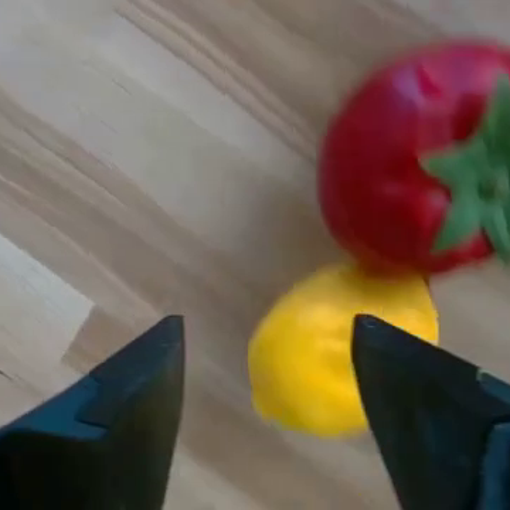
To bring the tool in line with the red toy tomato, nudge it right.
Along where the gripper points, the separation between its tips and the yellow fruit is 2.8 centimetres.
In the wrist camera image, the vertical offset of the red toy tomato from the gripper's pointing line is 4.3 centimetres up.
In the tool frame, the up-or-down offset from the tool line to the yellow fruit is 2.5 centimetres down.
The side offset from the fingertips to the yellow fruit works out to 1.0 centimetres to the right.
